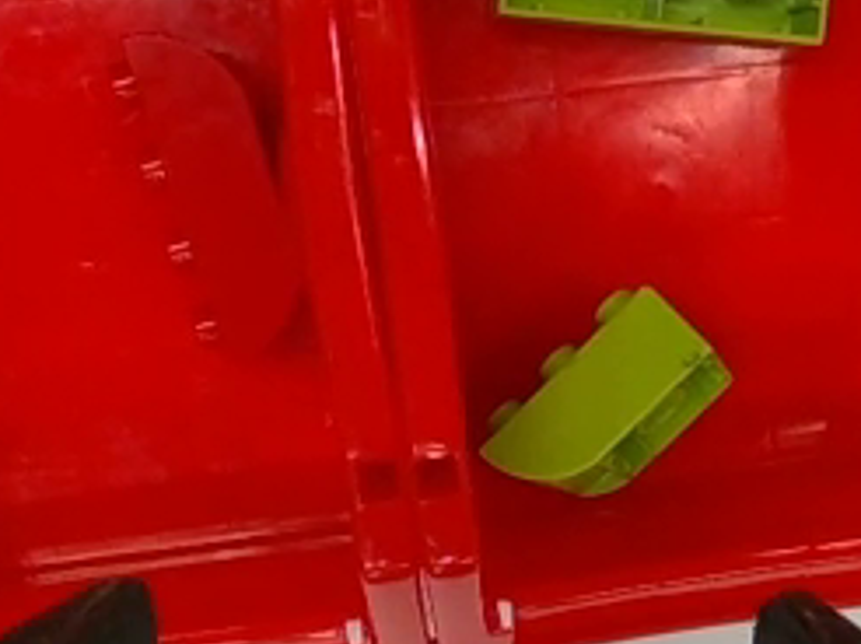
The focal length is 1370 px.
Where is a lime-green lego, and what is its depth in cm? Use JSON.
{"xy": [621, 393], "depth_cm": 26.5}
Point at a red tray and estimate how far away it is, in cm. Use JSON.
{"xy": [82, 190], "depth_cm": 28.1}
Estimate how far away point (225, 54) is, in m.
0.261
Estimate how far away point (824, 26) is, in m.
0.262
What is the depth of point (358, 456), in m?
0.223
